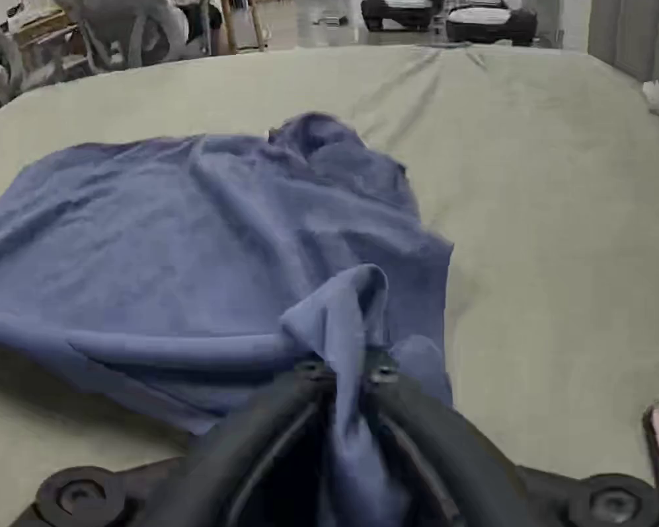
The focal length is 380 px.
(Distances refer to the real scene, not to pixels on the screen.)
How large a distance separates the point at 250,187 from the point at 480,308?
0.240 metres

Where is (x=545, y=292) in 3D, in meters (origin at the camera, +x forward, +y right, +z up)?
(0.270, 0.171, -0.030)

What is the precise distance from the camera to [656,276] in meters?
0.255

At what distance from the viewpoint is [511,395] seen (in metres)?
0.219

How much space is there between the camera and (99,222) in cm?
37.3

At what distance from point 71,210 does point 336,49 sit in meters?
0.776

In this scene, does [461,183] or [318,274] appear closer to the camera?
[318,274]

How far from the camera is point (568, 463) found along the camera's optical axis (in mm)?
178

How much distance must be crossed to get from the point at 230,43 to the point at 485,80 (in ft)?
4.994

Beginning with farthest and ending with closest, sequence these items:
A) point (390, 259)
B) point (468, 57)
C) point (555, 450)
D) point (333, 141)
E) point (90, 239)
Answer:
point (468, 57), point (333, 141), point (90, 239), point (390, 259), point (555, 450)

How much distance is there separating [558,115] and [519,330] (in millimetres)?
426

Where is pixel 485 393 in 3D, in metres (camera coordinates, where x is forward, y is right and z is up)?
(0.224, 0.097, -0.088)

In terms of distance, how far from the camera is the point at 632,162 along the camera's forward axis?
0.378m

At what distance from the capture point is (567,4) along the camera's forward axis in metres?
1.981

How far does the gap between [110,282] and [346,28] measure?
13.255 ft

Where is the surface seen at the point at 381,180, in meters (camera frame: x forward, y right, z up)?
(0.367, 0.052, 0.082)

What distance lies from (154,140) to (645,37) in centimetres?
99.4

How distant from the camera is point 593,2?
66.3 centimetres

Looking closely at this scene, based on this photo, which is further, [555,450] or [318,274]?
[318,274]

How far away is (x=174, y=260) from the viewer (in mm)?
325

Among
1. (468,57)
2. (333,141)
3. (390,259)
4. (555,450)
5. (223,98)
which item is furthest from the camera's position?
(468,57)

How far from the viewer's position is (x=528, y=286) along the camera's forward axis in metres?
0.277

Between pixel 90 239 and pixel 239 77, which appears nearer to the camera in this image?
pixel 90 239
